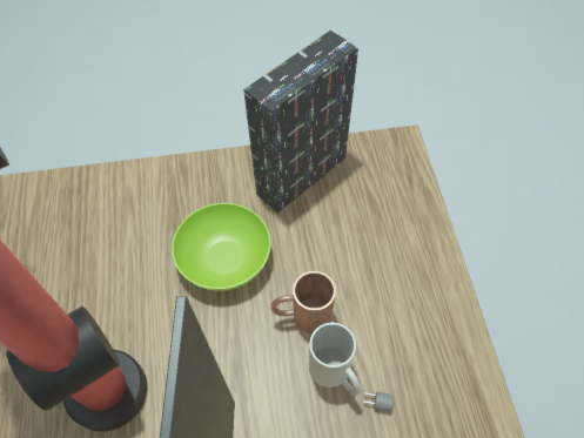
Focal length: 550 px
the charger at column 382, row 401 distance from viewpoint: 824 millimeters
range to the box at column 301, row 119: 871 millimeters
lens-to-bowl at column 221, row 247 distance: 990 millimeters
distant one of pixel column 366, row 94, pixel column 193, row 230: pixel column 366, row 94
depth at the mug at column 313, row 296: 929 millimeters
